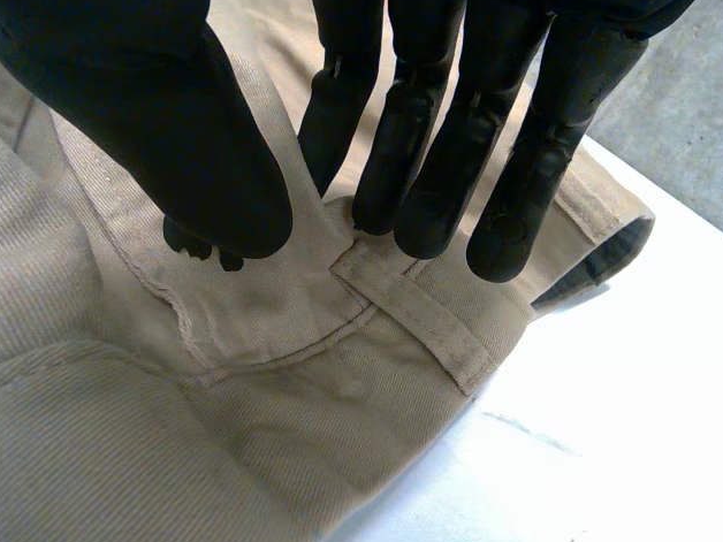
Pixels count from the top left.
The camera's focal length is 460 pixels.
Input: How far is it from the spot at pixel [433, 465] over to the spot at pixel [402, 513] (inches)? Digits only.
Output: 0.7
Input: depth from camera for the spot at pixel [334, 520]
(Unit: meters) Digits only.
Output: 0.111
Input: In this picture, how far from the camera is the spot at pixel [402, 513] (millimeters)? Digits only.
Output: 120
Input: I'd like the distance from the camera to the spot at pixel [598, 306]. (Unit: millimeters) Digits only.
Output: 245
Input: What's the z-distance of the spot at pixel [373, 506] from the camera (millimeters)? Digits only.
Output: 119
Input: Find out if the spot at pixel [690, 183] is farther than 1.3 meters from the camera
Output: no
